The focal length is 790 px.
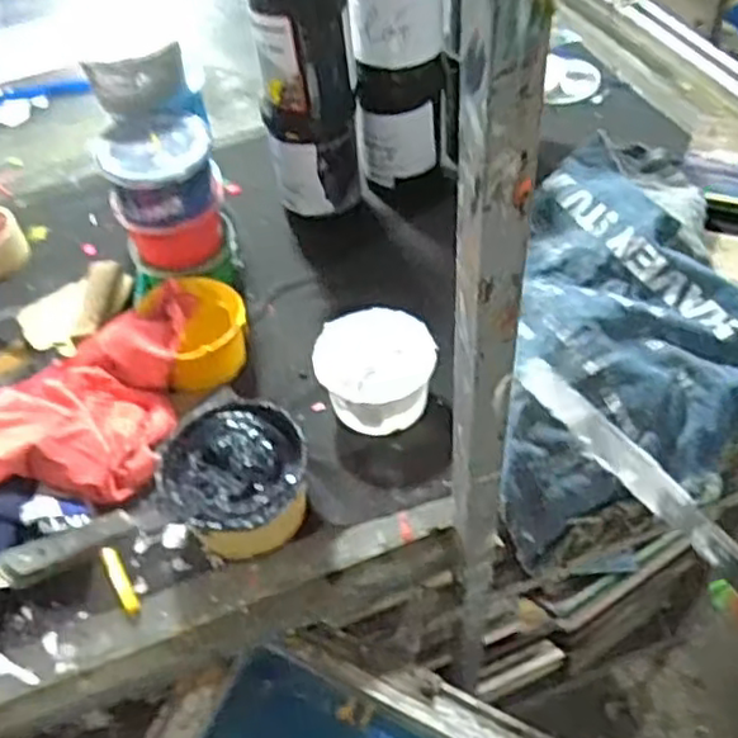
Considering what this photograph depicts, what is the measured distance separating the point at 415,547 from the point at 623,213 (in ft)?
1.405

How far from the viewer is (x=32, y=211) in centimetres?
108.6

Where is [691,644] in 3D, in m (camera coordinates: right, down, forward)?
(0.595, 0.508, 1.450)

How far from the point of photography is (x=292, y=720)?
73.5cm

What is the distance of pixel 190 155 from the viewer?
783 mm

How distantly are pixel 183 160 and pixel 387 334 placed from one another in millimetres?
268

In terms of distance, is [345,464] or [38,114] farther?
[38,114]

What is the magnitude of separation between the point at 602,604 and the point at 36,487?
0.905 meters

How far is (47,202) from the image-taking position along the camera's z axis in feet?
3.592

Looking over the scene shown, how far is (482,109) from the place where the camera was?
1.160 ft

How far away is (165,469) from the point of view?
69.7 cm

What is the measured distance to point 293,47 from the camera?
32.21 inches

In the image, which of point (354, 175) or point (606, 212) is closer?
point (606, 212)

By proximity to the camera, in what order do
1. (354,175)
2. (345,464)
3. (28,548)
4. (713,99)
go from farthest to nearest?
(713,99)
(354,175)
(345,464)
(28,548)

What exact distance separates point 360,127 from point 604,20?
0.579 meters

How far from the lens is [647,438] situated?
30.01 inches

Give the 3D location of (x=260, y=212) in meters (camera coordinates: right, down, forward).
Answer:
(-0.144, -0.209, 1.048)

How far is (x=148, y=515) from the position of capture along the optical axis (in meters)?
0.620

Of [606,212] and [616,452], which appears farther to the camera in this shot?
[606,212]

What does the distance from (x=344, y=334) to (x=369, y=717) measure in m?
0.366

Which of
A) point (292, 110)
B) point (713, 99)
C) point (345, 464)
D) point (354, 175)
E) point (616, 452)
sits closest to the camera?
point (616, 452)

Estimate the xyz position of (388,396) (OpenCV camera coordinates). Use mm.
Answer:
(21, 29, 834)

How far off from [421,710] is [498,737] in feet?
0.233
